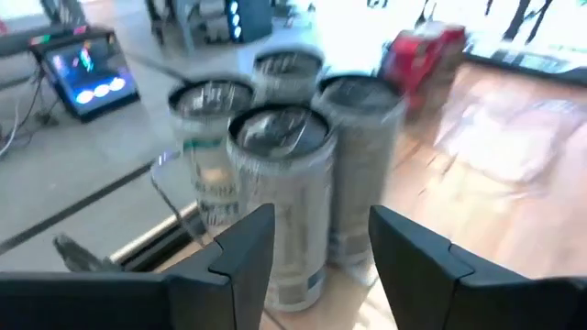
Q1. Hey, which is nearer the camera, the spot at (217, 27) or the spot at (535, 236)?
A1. The spot at (535, 236), I think.

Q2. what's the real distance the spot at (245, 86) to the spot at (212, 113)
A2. About 3.4 centimetres.

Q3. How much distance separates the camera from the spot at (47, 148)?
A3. Approximately 188.4 centimetres.

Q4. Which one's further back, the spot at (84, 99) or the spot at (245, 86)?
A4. The spot at (84, 99) is further away.

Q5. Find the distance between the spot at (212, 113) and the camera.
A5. I'd say 17.6 centimetres.

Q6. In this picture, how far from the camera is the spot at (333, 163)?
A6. The spot at (333, 163) sits about 16.4 centimetres away.

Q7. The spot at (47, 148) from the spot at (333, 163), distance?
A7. 236.5 centimetres or so.

